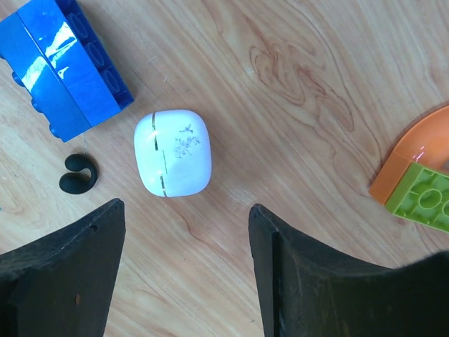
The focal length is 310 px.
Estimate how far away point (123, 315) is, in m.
0.26
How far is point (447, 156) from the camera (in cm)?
18.2
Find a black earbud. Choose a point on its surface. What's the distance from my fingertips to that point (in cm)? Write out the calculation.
Where the fingertips would meet: at (185, 207), depth ≈ 14.9 cm
Black earbud: at (75, 184), depth ≈ 20.0 cm
Forward = object depth − fingertip depth = 20.0 − 14.9 = 5.1 cm
Right of the fingertips ≈ -7.4 cm
Down from the fingertips ≈ -0.9 cm
Total distance = √(forward² + right² + down²) = √(5.1² + (-7.4)² + (-0.9)²) = 9.0 cm
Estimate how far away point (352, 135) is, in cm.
19.6
